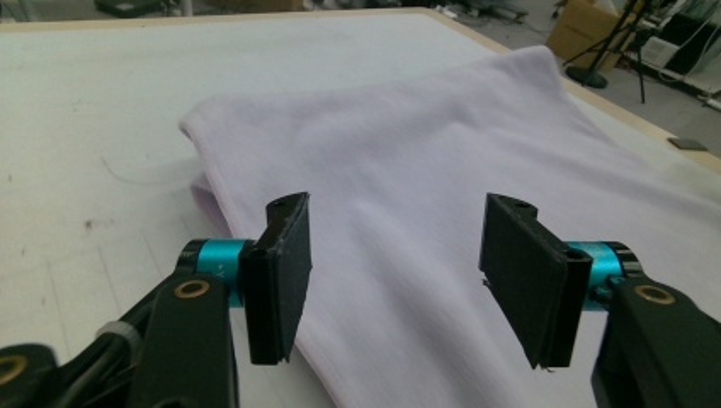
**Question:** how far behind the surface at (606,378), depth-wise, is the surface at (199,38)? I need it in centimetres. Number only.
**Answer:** 30

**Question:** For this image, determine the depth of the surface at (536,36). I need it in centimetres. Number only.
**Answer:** 293

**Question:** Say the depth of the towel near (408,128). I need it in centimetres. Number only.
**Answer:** 28

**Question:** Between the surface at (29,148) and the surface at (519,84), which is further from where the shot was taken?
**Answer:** surface at (519,84)

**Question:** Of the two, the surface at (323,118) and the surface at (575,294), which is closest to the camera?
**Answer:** surface at (575,294)

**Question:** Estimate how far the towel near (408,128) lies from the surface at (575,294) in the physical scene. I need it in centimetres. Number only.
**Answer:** 22

